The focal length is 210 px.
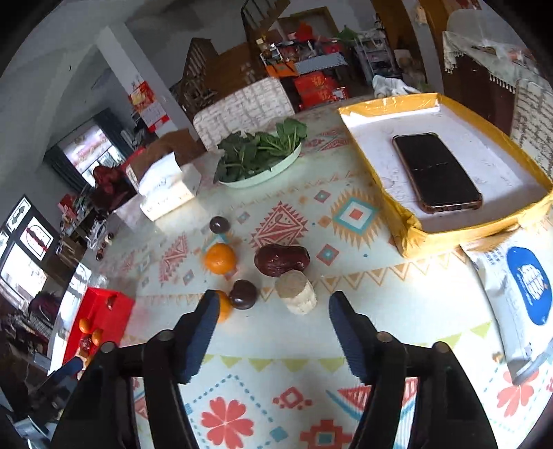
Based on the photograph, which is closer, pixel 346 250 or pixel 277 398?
pixel 277 398

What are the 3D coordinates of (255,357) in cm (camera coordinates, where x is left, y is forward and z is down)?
(1.5, 16.2, 10.2)

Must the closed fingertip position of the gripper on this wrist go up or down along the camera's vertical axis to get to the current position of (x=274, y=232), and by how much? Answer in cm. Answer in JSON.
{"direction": "up", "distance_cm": 4.3}

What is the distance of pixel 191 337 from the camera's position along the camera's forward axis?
0.243 feet

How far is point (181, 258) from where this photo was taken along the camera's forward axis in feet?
0.993

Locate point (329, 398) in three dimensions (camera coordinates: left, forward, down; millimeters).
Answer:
(-41, 117, 115)

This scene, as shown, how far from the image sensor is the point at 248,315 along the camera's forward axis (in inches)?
7.63

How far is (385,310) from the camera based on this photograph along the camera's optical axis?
142 mm

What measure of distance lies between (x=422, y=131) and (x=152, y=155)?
105.4cm

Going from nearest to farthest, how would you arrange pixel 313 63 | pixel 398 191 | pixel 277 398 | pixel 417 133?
pixel 277 398, pixel 398 191, pixel 417 133, pixel 313 63

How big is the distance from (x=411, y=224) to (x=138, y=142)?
10.896 feet

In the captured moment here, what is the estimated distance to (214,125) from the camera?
0.778 m

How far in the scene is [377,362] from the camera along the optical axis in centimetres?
6.2

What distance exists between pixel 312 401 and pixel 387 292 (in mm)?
103

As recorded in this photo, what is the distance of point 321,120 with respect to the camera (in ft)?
1.398

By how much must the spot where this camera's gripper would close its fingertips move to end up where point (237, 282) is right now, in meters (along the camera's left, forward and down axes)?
(0.034, 0.065, 0.005)

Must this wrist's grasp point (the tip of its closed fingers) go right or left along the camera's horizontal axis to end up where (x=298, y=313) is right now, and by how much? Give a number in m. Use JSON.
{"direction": "right", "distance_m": 0.020}

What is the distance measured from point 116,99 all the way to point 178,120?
16.485 ft

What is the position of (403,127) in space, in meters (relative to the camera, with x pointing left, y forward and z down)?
(-0.226, 0.278, -0.192)

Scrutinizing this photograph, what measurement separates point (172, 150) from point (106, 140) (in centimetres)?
642.2

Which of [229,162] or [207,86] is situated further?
[207,86]

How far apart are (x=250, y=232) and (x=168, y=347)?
212 millimetres

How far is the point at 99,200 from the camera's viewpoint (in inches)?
105.20

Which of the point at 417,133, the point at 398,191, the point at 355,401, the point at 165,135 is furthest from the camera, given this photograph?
the point at 165,135

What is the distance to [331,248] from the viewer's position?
0.203 metres

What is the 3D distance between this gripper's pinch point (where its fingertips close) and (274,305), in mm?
65
